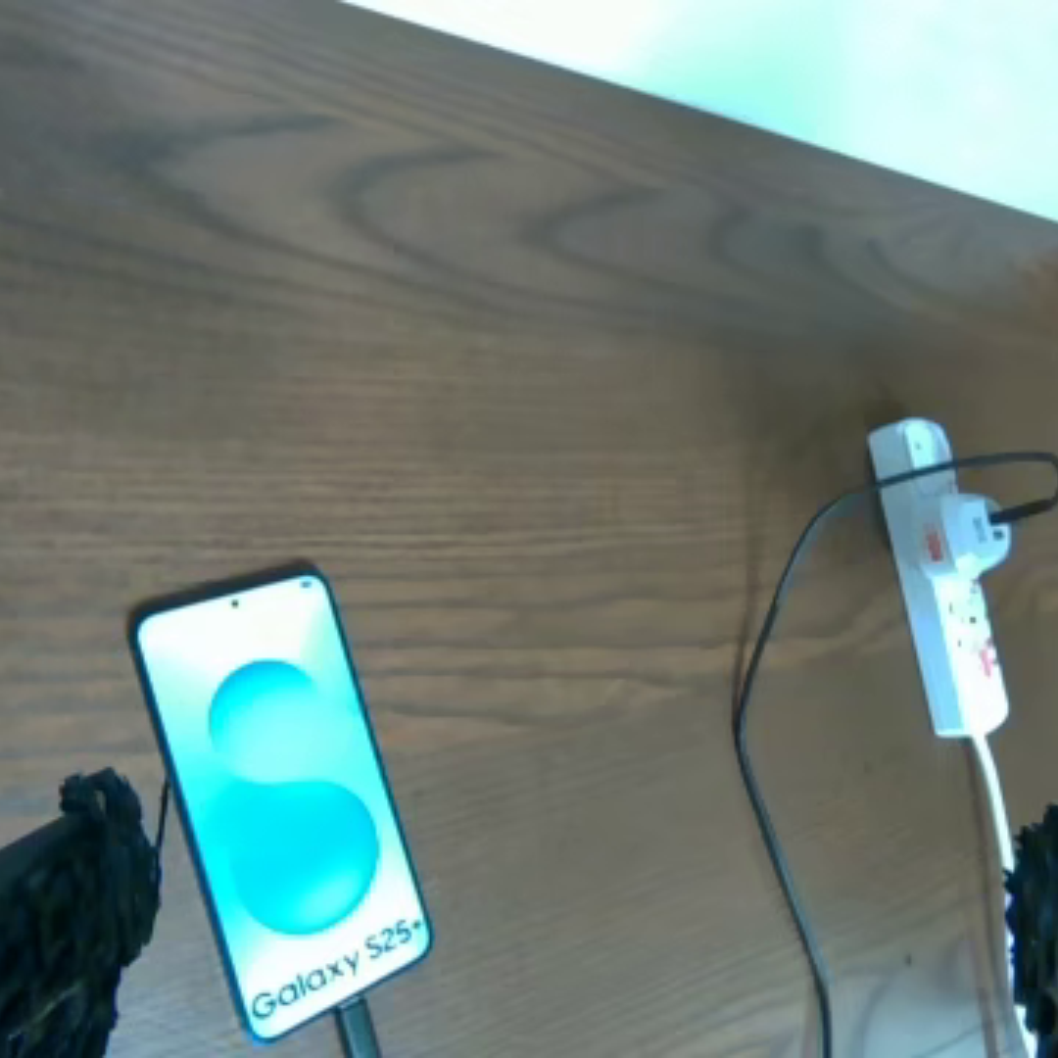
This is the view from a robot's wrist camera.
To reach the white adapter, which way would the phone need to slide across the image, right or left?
right

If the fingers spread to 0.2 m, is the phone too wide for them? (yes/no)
no

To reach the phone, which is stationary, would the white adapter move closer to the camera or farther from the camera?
closer

